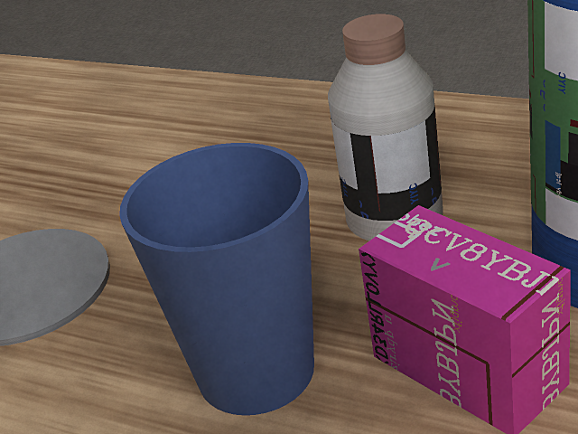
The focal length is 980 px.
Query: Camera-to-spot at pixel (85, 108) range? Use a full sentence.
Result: The spot at pixel (85, 108) is at a depth of 0.712 metres.
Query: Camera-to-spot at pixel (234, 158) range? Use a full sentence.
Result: The spot at pixel (234, 158) is at a depth of 0.434 metres.
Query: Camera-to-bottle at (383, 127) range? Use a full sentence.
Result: The bottle at (383, 127) is at a depth of 0.484 metres.
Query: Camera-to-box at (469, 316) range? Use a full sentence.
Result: The box at (469, 316) is at a depth of 0.385 metres.
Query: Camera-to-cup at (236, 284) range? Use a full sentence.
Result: The cup at (236, 284) is at a depth of 0.384 metres.
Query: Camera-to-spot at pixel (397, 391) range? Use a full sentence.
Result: The spot at pixel (397, 391) is at a depth of 0.436 metres.
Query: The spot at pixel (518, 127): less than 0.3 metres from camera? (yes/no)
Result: No.
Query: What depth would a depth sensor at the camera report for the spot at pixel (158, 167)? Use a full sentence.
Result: The camera is separated from the spot at pixel (158, 167) by 0.426 metres.
